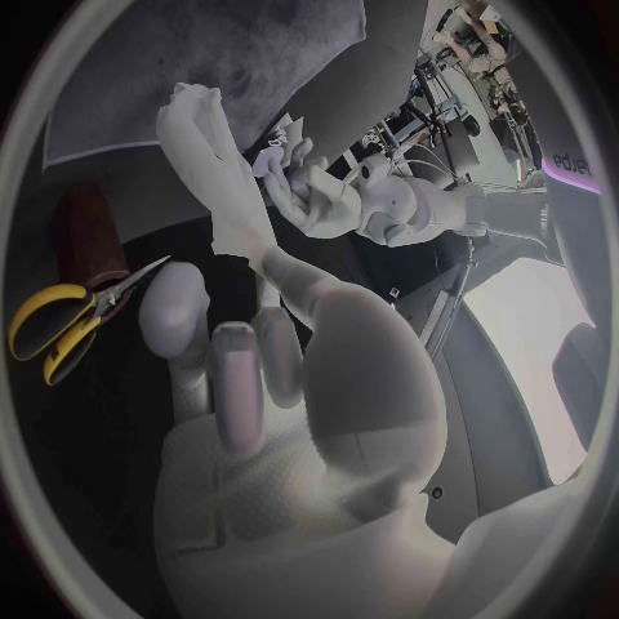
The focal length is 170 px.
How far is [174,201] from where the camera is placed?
227 mm

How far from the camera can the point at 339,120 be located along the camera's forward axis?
1.193 ft

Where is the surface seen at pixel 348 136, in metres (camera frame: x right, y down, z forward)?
(0.152, -0.481, 0.475)

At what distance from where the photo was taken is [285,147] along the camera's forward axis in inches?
13.15

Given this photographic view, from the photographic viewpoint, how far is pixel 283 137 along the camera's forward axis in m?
0.30

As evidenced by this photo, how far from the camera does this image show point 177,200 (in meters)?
0.23

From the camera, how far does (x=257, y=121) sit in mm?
219

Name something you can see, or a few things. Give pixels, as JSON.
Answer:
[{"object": "scissors", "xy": [78, 316]}]

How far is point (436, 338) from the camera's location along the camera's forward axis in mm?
585

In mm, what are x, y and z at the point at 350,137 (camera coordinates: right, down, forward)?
(162, -493, 491)

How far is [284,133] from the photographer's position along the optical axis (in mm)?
289
